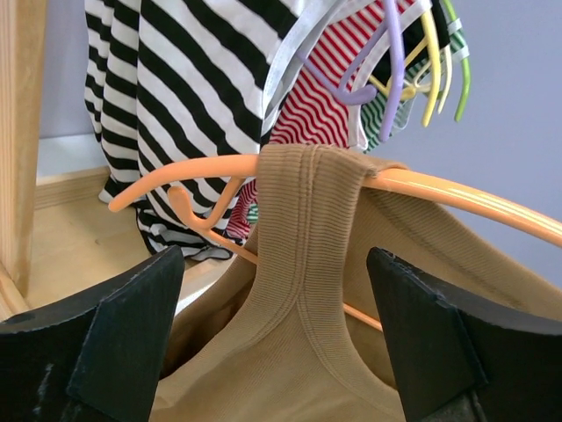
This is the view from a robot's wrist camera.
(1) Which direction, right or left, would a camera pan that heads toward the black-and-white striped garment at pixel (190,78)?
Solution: Left
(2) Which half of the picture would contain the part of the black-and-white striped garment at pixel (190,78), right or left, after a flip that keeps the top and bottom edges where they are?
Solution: Right
